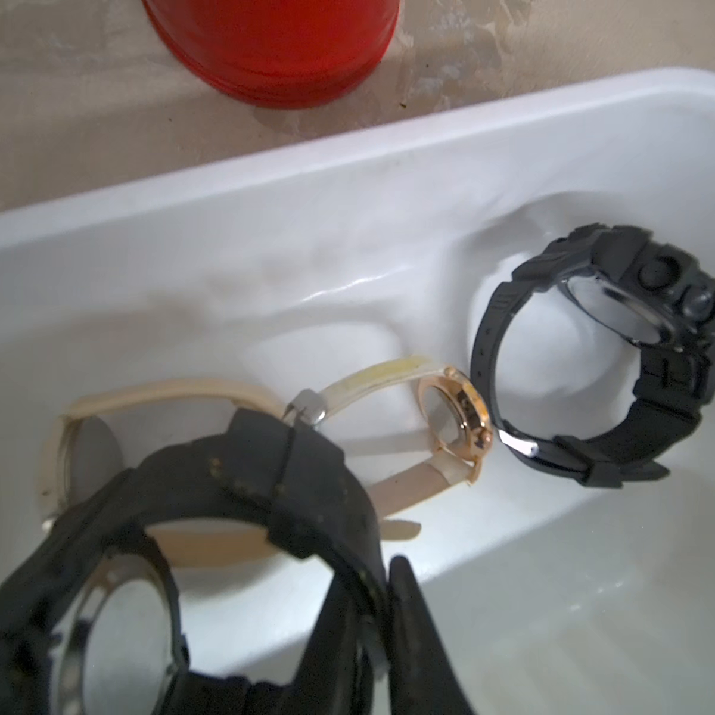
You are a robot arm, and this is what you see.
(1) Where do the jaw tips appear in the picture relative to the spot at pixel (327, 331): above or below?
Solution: Below.
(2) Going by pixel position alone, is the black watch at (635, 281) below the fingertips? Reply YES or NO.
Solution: NO.
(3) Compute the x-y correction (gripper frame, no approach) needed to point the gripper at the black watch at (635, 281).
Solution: Right: 7.2 centimetres and up: 5.3 centimetres.
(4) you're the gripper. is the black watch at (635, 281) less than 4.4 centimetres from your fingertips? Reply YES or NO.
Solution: NO.
